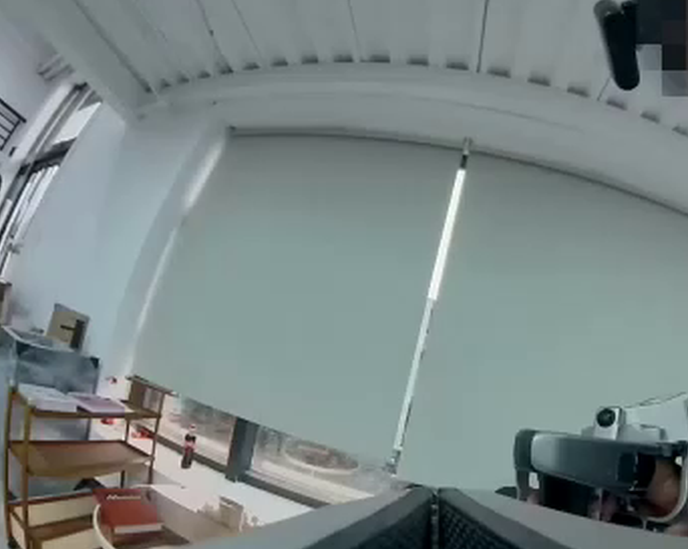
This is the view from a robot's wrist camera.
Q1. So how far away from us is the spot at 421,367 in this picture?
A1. Roughly 1.3m from the viewpoint.

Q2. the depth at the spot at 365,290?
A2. 1.5m, roughly.

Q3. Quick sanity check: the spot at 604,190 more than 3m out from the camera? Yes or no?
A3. no

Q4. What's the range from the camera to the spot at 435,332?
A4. It's 1.4m away.

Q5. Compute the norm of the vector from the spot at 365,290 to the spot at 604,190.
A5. roughly 1.6m

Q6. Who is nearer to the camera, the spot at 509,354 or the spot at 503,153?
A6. The spot at 509,354 is the nearer one.

